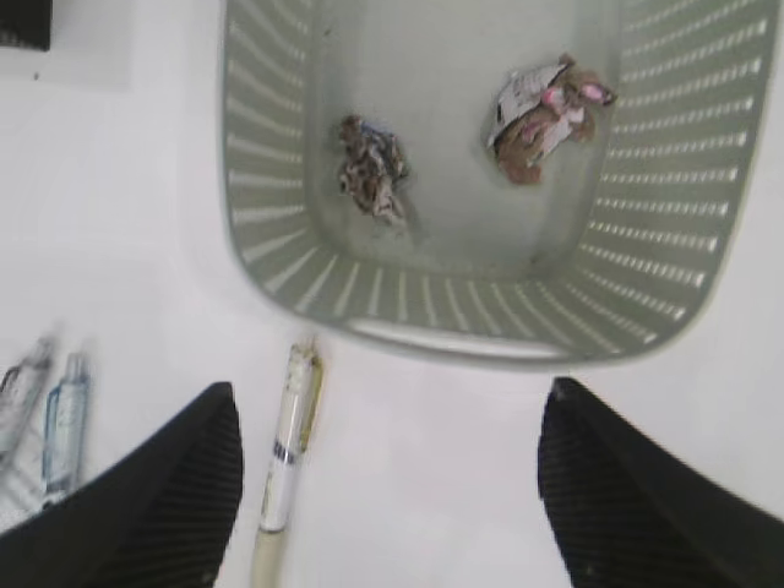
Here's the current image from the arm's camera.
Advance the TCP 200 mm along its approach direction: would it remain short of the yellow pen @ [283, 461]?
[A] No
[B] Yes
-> A
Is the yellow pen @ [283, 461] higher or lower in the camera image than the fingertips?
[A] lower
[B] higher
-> A
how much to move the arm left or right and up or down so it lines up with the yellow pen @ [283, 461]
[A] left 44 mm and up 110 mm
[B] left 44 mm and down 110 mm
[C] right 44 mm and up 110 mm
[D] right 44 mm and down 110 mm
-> B
